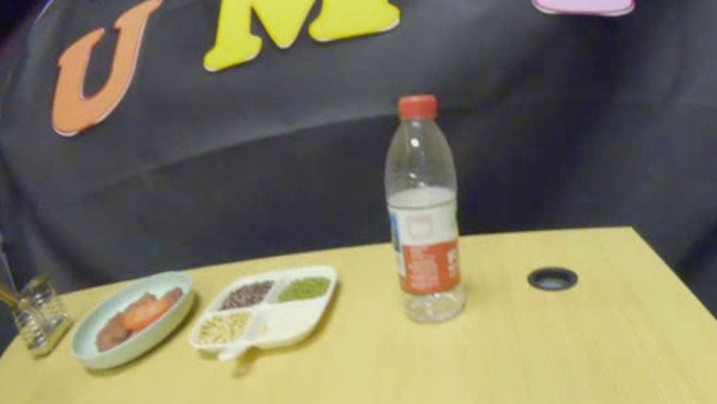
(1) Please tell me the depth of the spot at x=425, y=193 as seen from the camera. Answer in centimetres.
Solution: I'd estimate 38.6 cm.
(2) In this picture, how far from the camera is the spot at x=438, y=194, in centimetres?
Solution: Maybe 38.8 cm.
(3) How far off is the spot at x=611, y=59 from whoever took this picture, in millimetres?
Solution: I'd estimate 636 mm.
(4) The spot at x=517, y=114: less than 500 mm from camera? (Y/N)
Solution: N
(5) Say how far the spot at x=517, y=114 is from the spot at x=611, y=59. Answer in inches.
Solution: It comes to 7.8 in.
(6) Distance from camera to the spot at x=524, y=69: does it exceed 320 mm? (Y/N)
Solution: Y
